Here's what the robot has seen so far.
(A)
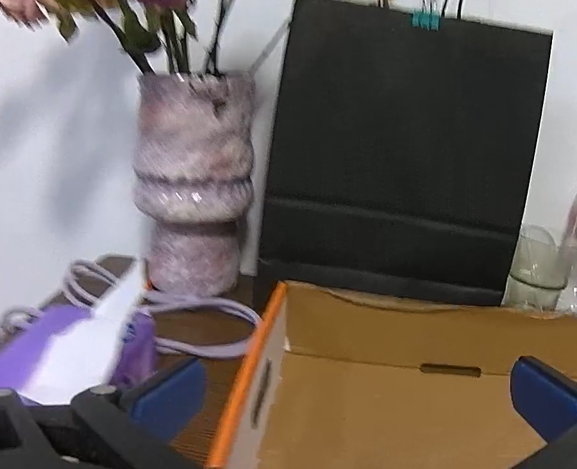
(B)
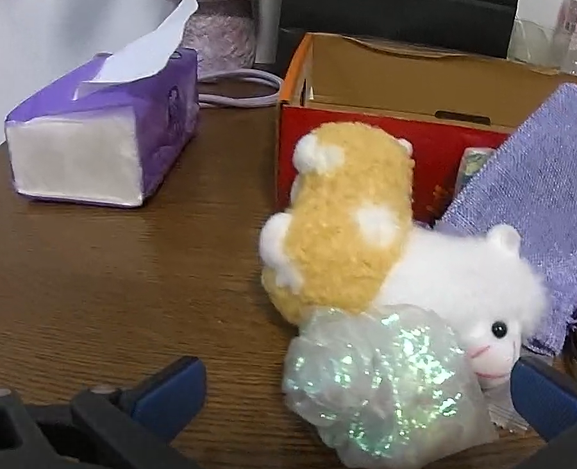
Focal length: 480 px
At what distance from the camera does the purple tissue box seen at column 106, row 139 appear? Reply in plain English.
The scene depth at the purple tissue box seen at column 106, row 139 is 26.7 cm.
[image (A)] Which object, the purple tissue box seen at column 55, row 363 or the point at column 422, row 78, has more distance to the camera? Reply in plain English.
Comparing the point at column 422, row 78 and the purple tissue box seen at column 55, row 363, the more distant object is the point at column 422, row 78.
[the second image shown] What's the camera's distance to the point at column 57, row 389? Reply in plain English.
The distance between the lens and the point at column 57, row 389 is 17.9 cm.
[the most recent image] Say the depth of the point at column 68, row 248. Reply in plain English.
The camera sees the point at column 68, row 248 at a depth of 26.0 cm.
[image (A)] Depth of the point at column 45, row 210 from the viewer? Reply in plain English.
The point at column 45, row 210 has a depth from the camera of 66.7 cm.
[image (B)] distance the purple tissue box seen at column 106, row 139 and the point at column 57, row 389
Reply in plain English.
From the purple tissue box seen at column 106, row 139 to the point at column 57, row 389 it is 14.9 cm.
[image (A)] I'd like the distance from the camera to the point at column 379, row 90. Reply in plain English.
The camera is separated from the point at column 379, row 90 by 43.2 cm.
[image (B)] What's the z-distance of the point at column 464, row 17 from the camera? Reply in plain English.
The distance between the lens and the point at column 464, row 17 is 45.8 cm.
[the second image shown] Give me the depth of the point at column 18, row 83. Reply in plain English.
The point at column 18, row 83 appears at a camera distance of 68.4 cm.
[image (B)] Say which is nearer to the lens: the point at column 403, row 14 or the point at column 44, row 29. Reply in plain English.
Between the point at column 403, row 14 and the point at column 44, row 29, the one more in the foreground is the point at column 403, row 14.
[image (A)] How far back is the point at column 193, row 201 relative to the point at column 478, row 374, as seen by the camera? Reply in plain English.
Behind the point at column 478, row 374, at a greater camera distance, sits the point at column 193, row 201, by 6.2 cm.
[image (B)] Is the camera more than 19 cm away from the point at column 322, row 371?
No
